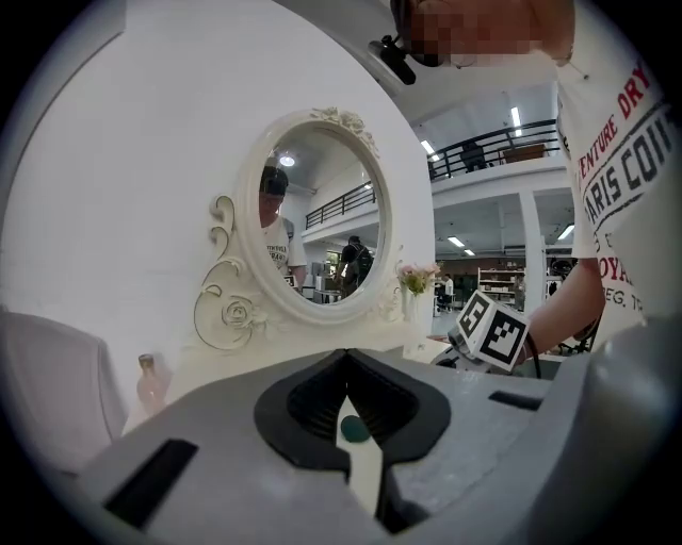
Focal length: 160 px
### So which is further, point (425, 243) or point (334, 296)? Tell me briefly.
Farther: point (425, 243)

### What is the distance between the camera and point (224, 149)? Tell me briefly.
About 28.1 centimeters.

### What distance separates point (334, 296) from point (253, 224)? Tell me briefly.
Straight line: 28.8 centimeters.

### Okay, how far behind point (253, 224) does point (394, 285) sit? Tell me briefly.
31.8 centimeters farther.

